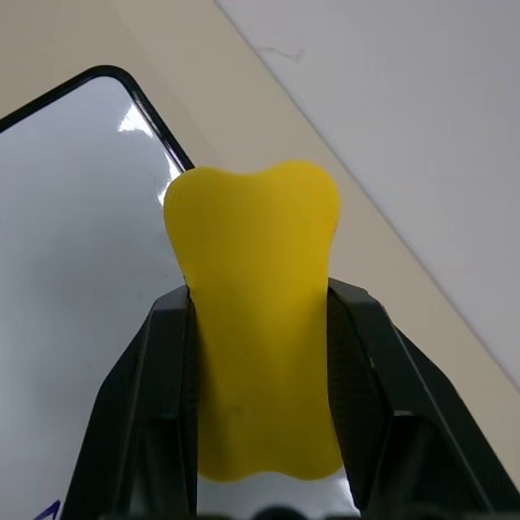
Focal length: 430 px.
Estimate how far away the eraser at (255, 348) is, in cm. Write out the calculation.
Physical size ≈ 6.2 cm
Edge pixels: (251, 173), (258, 472)
Size in the image = sqrt((258 - 251)^2 + (472 - 173)^2) = 299 px
Distance from the camera = focal length * physical size / size in the image = 430 * 6.2 / 299 = 8.9 cm
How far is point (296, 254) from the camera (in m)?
0.086
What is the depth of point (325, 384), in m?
0.085
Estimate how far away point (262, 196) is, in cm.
8.7
